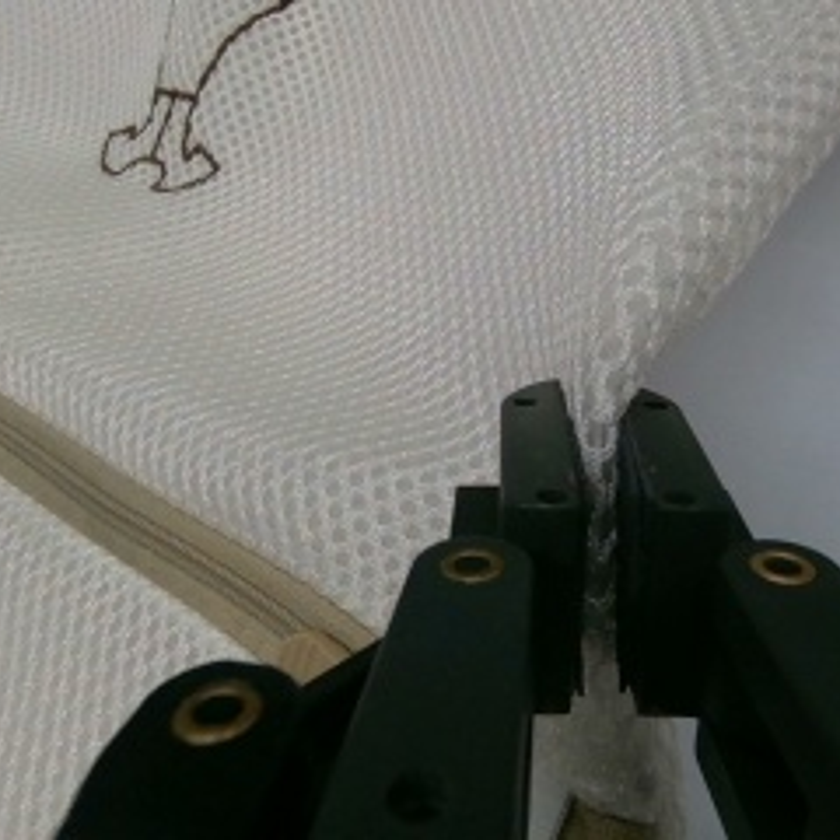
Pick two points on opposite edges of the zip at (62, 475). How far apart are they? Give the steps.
Real size ~ 1.5 cm
Edge pixels: (43, 505), (81, 446)
Size in pixels = sqrt((81 - 43)**2 + (505 - 446)**2) = 70 px
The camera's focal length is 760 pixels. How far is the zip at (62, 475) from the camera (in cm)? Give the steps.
Distance from the camera = focal length * real size / size in pixels = 760 * 1.5 / 70 = 16.3 cm
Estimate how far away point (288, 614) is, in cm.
13.0
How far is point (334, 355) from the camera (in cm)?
18.1
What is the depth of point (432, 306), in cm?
18.1
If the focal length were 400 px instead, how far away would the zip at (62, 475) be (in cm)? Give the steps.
Distance from the camera = focal length * real size / size in pixels = 400 * 1.5 / 70 = 8.6 cm
